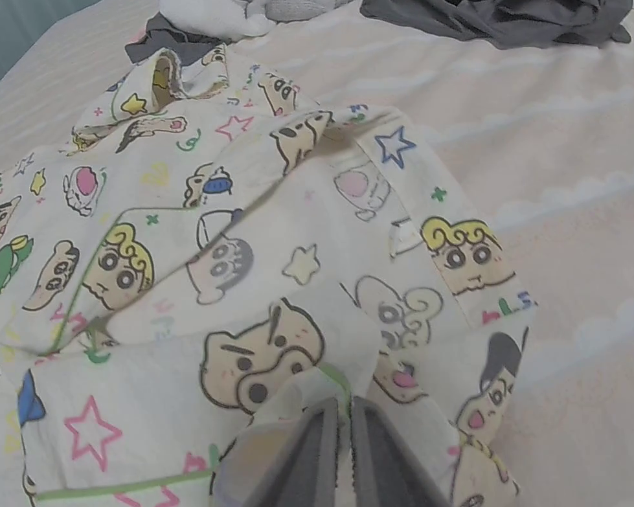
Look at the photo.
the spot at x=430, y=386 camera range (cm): 10.9
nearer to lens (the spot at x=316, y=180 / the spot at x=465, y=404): spot at x=465, y=404
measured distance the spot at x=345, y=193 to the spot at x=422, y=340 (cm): 8.7
